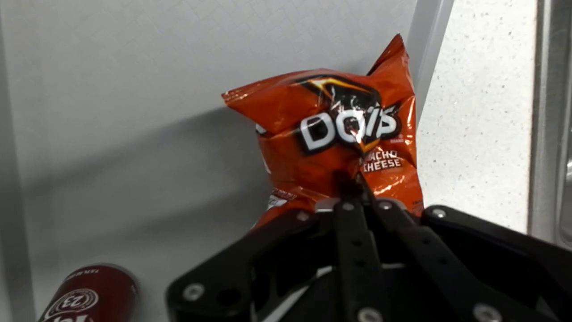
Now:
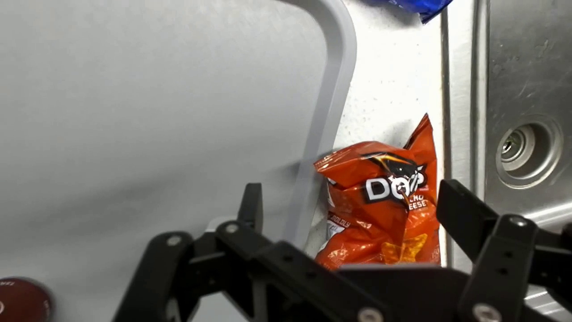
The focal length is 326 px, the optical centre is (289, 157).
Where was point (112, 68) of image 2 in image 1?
[186, 20]
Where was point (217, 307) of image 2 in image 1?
hidden
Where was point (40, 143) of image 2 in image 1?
[112, 115]
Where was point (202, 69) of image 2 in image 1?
[284, 15]
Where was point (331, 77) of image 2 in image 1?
[425, 13]
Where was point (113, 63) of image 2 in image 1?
[187, 14]
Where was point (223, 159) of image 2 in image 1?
hidden
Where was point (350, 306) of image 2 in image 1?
on the gripper
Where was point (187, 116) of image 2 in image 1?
[269, 71]
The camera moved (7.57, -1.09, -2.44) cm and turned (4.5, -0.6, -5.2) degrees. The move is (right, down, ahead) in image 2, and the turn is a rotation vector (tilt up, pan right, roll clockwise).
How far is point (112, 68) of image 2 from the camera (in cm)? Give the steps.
Same point in image 1: (186, 20)
Lens distortion: small
Corrected for the turn = (186, 20) rotated by (-4.5, 0.6, 5.2) degrees = (204, 41)
Disparity in x = 204 - 112 = 92 px
Pixels from centre = 204 - 289 = -85 px
Depth = (focal length * move right - pixels from centre * move ahead) / disparity = (326 * 7.57 - (-85) * (-2.44)) / 92 = (2467.82 - 207.4) / 92 = 2260.42 / 92 = 24.6 cm
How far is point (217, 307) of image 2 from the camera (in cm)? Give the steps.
Same point in image 1: hidden, so can't triangulate
Depth: about 32.3 cm
